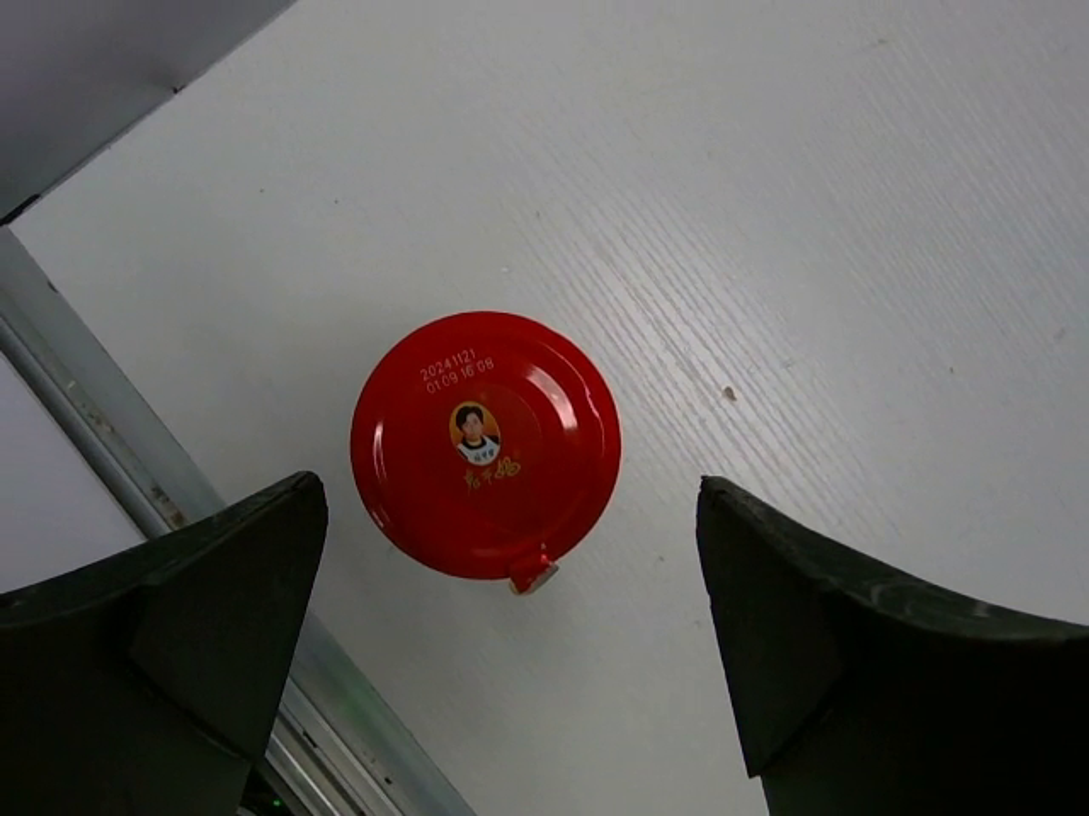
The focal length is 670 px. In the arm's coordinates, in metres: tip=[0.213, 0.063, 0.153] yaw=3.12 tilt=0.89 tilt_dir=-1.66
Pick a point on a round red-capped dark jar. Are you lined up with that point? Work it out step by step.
Round red-capped dark jar: pixel (485, 446)
Where the gripper would land if lowered straight down: (506, 484)
Gap right in the picture ≈ -0.005 m
Gap up in the picture ≈ 0.009 m
Picture right, in the arm's axes = (cos(yaw), sin(yaw)) = (cos(3.12), sin(3.12)) = (-1.000, 0.022)
Picture up, in the arm's axes = (-sin(yaw), cos(yaw)) = (-0.022, -1.000)
Move = gap right * picture right + gap up * picture up = -0.005 * (-1.000, 0.022) + 0.009 * (-0.022, -1.000) = (0.005, -0.009) m
New position = tip + move = (0.213, 0.063) + (0.005, -0.009) = (0.218, 0.054) m
Length of the move = sqrt(0.005^2 + (-0.009)^2) = 0.010 m
Lined up (within 0.02 m)? 0.010 < 0.02, so yes
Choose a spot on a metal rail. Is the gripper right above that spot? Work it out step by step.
Metal rail: pixel (85, 400)
Where the gripper would land if lowered straight down: (506, 484)
Gap right in the picture ≈ -0.184 m
Gap up in the picture ≈ 0.023 m
Picture right, in the arm's axes = (cos(yaw), sin(yaw)) = (cos(3.12), sin(3.12)) = (-1.000, 0.022)
Picture up, in the arm's axes = (-sin(yaw), cos(yaw)) = (-0.022, -1.000)
Move = gap right * picture right + gap up * picture up = -0.184 * (-1.000, 0.022) + 0.023 * (-0.022, -1.000) = (0.183, -0.027) m
New position = tip + move = (0.213, 0.063) + (0.183, -0.027) = (0.396, 0.036) m
Length of the move = sqrt(0.183^2 + (-0.027)^2) = 0.185 m
Lined up (within 0.02 m)? 0.185 >= 0.02, so no
